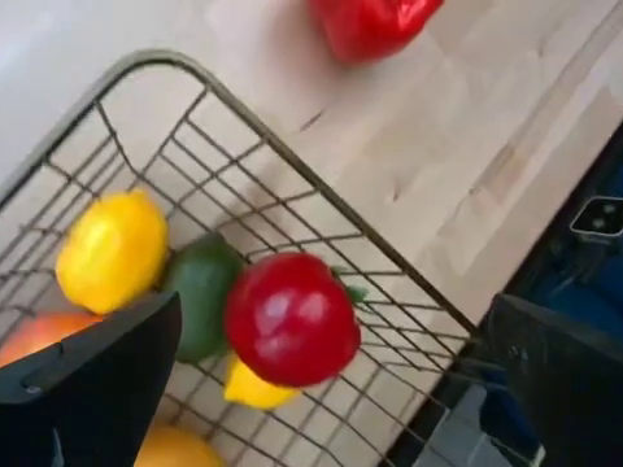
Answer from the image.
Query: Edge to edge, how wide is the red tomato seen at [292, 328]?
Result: 5.7 cm.
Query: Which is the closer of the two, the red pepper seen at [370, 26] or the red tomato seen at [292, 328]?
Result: The red tomato.
